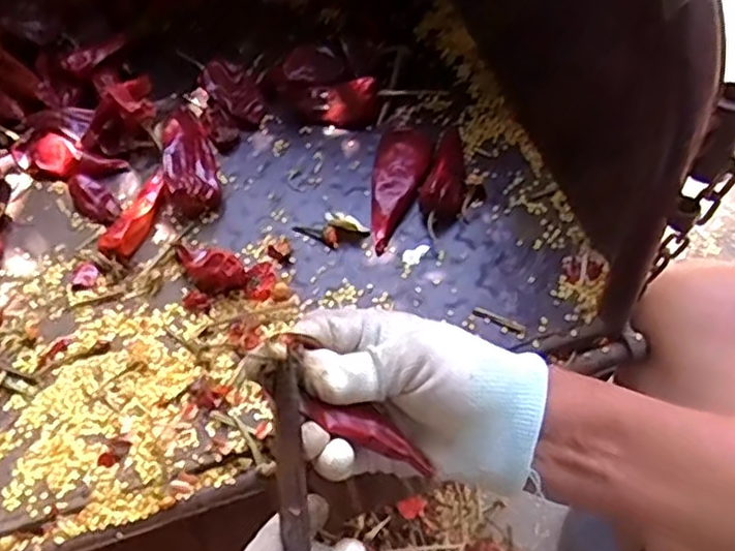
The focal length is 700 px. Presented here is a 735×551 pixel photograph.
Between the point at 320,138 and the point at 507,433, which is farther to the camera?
the point at 320,138

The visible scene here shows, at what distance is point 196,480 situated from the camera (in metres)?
0.388

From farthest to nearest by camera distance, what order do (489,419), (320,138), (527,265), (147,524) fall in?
(320,138)
(527,265)
(147,524)
(489,419)

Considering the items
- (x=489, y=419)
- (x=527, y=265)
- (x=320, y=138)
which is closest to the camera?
(x=489, y=419)

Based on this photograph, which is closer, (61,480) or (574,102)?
(61,480)

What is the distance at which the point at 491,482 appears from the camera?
1.071 feet

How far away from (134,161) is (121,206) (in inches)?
1.63

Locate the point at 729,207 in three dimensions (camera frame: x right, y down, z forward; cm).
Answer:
(48.4, -9.1, 93.5)

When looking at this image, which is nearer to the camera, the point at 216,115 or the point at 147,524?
the point at 147,524

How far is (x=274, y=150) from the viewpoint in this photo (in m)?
0.511

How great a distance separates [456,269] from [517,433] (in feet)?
0.476

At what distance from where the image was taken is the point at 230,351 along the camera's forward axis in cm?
42.0

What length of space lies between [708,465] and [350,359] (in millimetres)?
171

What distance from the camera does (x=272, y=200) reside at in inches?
19.22

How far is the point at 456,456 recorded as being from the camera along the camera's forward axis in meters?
0.326

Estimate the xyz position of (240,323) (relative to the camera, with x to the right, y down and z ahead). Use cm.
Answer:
(-7.8, 2.9, 43.0)

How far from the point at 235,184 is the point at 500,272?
19.7 centimetres

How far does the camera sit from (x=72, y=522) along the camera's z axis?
38.3 centimetres

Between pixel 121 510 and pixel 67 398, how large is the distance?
0.080 meters

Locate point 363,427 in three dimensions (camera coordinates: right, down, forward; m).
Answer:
(-0.002, 0.070, 0.323)

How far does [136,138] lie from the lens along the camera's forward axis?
509 millimetres

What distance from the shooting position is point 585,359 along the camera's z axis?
0.403 meters

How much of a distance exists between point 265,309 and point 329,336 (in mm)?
114
